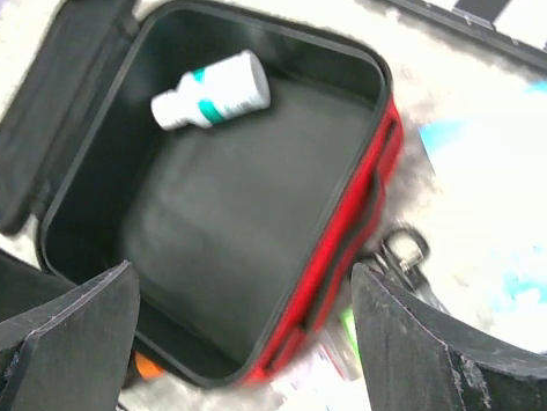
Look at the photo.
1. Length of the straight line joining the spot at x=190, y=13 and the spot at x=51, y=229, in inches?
About 8.4 in.
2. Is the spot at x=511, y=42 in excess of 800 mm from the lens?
No.
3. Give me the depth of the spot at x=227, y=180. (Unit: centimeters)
About 41.3 cm.
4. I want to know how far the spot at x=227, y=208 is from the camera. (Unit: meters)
About 0.406 m.
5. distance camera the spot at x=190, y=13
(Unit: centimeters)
About 38.0 cm.
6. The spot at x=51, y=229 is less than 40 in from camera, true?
Yes.
